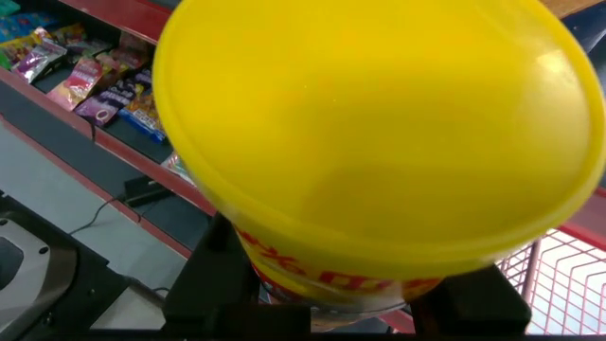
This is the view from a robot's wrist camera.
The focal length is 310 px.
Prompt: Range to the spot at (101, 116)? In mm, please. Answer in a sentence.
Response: Seen from the camera, the spot at (101, 116) lies at a depth of 777 millimeters.

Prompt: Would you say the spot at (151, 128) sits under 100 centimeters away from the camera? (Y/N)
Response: Y

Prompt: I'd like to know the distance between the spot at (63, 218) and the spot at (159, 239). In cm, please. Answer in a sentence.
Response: The direct distance between the spot at (63, 218) and the spot at (159, 239) works out to 40.4 centimeters.

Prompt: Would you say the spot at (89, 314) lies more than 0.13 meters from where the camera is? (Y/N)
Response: Y

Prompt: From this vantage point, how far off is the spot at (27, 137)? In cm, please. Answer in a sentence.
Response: From the viewpoint of this photo, the spot at (27, 137) is 127.9 centimeters away.

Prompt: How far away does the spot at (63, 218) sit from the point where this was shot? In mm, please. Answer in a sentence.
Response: From where the picture was taken, the spot at (63, 218) is about 1171 millimeters away.

